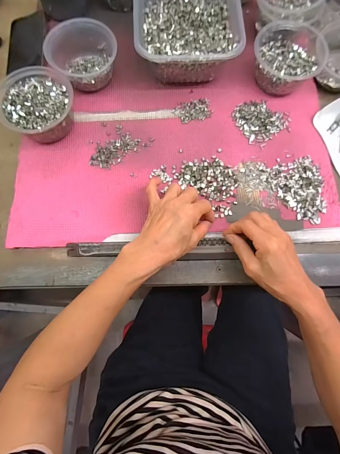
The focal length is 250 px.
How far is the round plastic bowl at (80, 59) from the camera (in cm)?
42.7
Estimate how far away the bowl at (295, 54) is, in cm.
43.3
